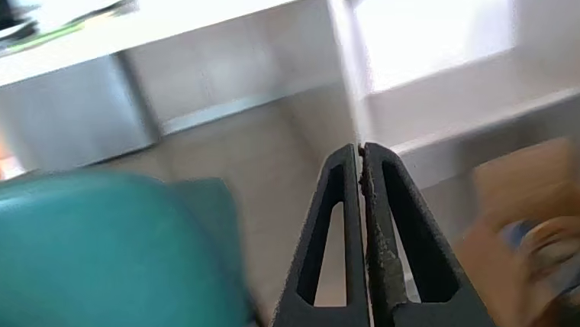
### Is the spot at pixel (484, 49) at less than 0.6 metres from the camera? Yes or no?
no

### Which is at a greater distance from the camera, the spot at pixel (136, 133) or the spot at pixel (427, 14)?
the spot at pixel (136, 133)

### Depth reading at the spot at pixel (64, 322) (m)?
approx. 0.4 metres

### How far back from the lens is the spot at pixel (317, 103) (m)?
approx. 1.5 metres

